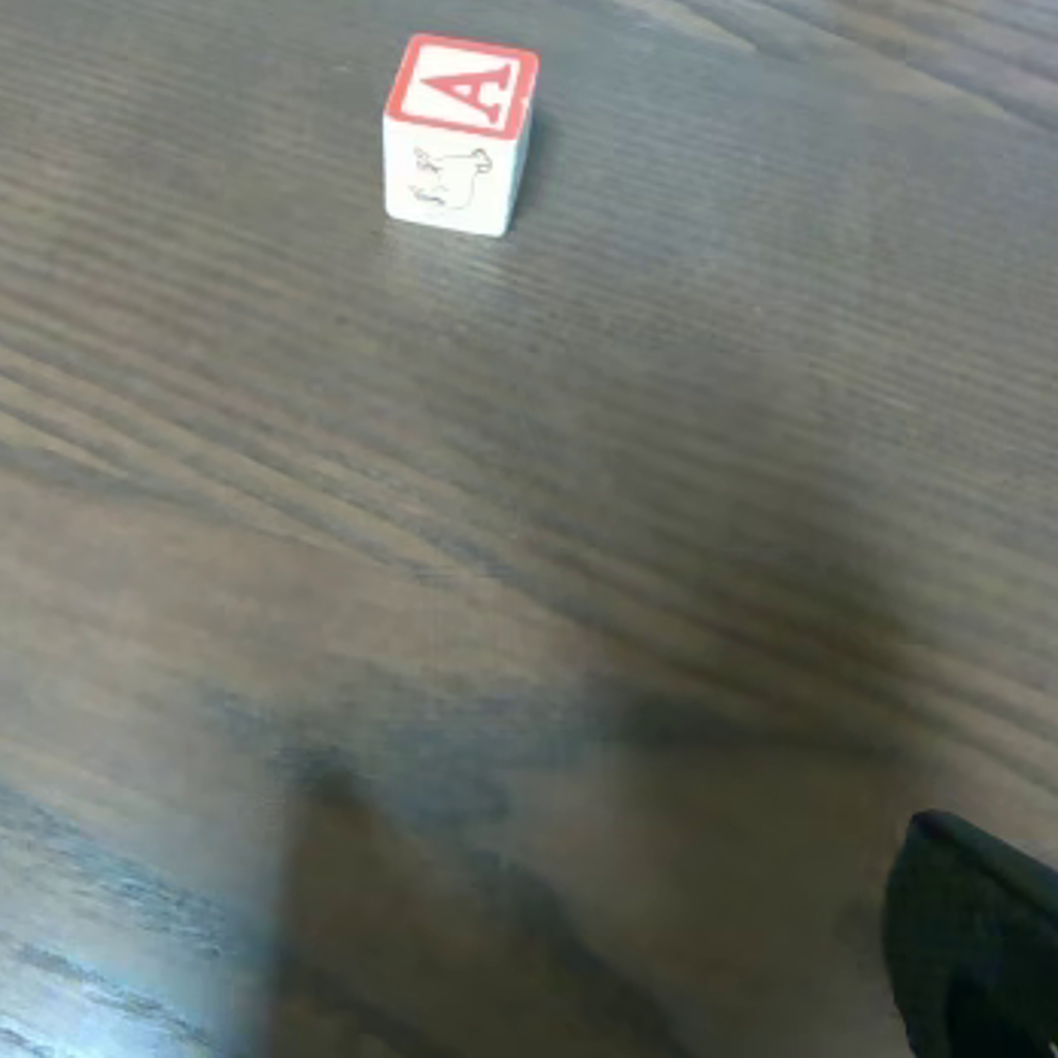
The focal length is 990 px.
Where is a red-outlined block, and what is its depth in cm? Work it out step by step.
Location: (463, 89)
Endpoints: (399, 74), (530, 98)
Apparent size = sqrt((530 - 399)**2 + (98 - 74)**2) = 133 px
Physical size ~ 3.0 cm
Depth = focal length * physical size / apparent size = 990 * 3.0 / 133 = 22.3 cm
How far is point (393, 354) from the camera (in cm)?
22.4
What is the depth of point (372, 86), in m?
0.26
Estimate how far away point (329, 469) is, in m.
0.21
